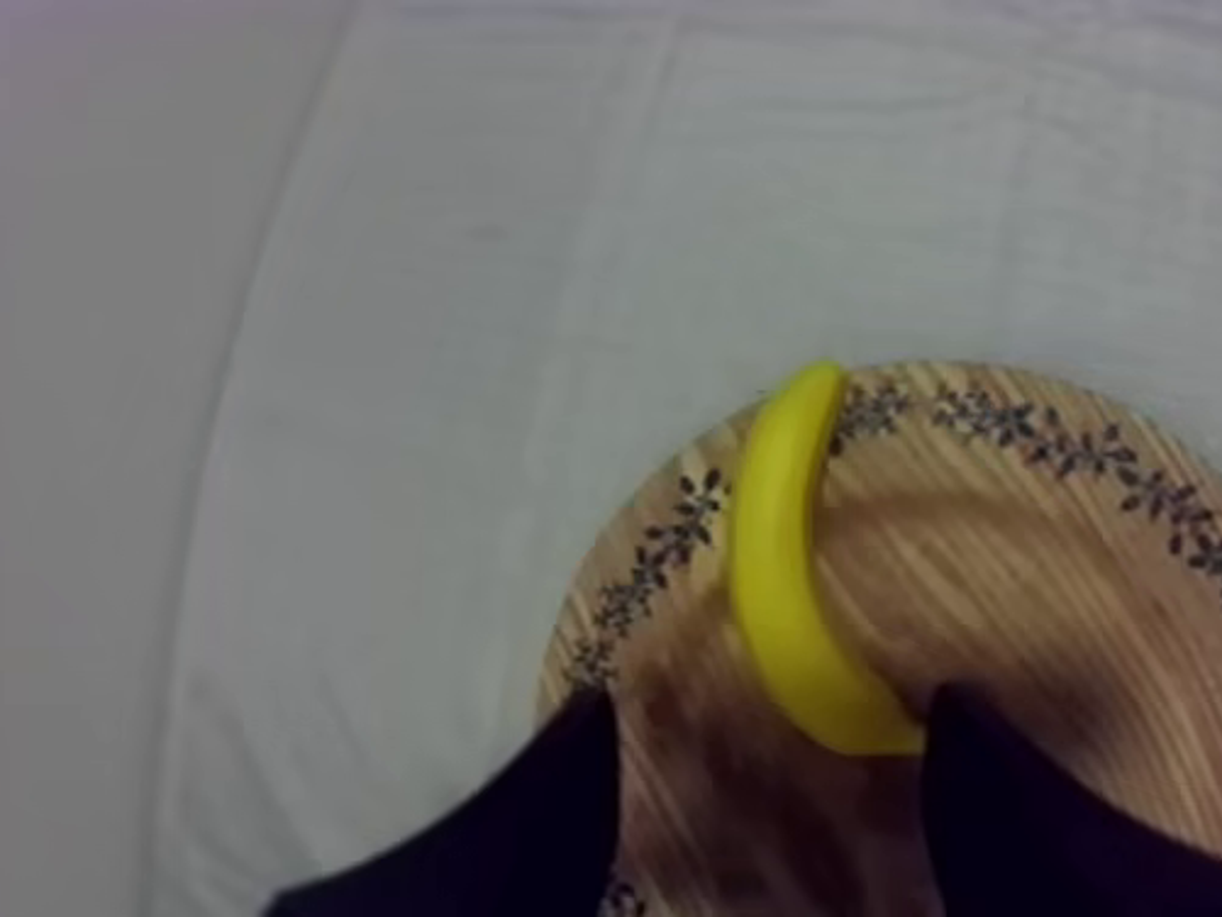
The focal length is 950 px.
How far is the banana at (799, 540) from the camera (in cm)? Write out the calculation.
Actual span ~ 13.9 cm
Edges: (768, 399), (846, 754)
Span in the image = sqrt((846 - 768)**2 + (754 - 399)**2) = 363 px
Depth = focal length * actual span / span in the image = 950 * 13.9 / 363 = 36.4 cm
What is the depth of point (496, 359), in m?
0.43
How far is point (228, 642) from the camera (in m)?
0.47
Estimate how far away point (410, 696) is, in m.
0.43
